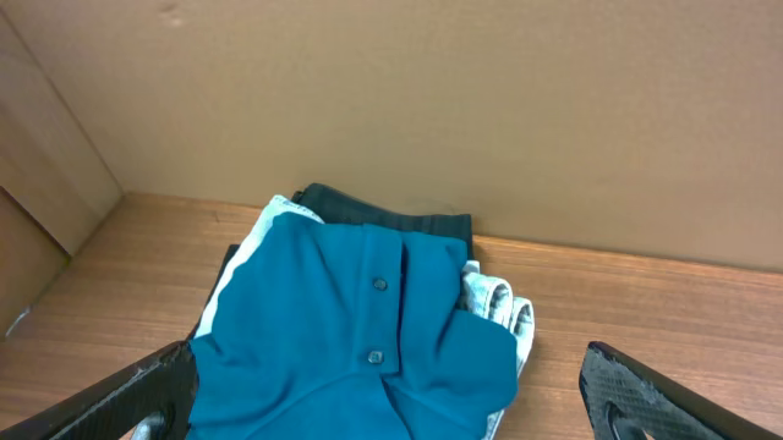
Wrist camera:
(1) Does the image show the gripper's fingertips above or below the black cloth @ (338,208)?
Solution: The gripper's fingertips appear below the black cloth @ (338,208) in the image.
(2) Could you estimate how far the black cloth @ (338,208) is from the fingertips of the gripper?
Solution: Close to 37.2 cm.
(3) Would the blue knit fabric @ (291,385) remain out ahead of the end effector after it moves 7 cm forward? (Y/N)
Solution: Y
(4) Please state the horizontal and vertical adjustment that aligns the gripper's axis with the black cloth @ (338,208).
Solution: The sideways and vertical offset from the gripper's axis to the black cloth @ (338,208) is 6.2 cm left and 11.7 cm down.
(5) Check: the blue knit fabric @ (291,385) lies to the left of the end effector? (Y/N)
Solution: Y
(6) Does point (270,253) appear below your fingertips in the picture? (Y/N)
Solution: N.
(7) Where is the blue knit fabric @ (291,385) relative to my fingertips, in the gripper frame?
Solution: It's 6.8 cm left, 14.7 cm down and 12.2 cm forward.
